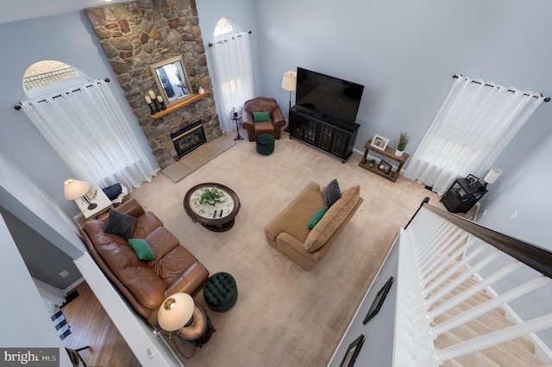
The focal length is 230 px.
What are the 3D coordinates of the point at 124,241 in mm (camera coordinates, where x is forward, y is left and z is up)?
(3328, 2148, -826)

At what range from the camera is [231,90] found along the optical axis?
5.89 meters

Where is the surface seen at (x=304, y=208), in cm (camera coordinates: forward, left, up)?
(401, -48, -42)

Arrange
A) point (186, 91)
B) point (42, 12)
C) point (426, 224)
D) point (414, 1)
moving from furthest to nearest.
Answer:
point (186, 91)
point (414, 1)
point (42, 12)
point (426, 224)

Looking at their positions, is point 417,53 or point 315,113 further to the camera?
point 315,113

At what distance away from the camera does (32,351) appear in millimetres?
1022

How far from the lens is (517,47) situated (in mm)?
3117

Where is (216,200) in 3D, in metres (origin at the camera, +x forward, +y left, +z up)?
(4.06, 1.02, -0.29)

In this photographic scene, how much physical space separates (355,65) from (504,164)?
306cm

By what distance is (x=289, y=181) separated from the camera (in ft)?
16.5

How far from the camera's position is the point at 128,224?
135 inches

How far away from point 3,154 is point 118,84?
6.02ft

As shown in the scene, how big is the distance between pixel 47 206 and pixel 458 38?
20.7 feet

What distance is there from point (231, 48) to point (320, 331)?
5.73m

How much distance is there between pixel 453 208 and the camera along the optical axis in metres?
4.25

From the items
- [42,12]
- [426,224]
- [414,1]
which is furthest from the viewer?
[414,1]

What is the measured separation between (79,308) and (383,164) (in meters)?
5.81

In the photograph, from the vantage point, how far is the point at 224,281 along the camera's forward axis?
3.20m

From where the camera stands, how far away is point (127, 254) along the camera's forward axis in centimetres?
308

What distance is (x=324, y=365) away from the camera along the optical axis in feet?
9.36

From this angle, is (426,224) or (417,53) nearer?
(426,224)

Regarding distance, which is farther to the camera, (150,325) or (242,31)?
(242,31)

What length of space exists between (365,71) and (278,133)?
2382 millimetres
